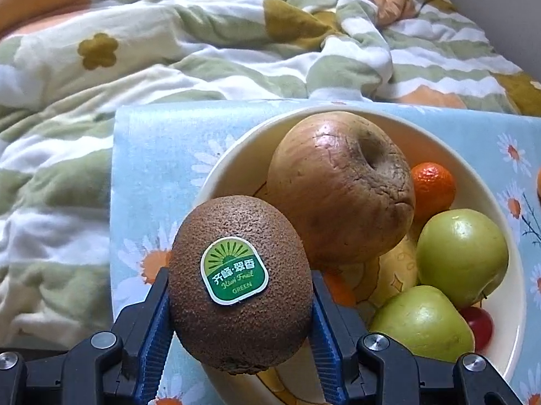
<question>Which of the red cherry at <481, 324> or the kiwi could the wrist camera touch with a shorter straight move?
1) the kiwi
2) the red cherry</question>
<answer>1</answer>
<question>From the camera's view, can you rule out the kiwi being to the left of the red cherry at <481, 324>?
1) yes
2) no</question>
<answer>2</answer>
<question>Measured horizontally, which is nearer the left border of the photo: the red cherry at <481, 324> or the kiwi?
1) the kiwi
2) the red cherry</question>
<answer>1</answer>
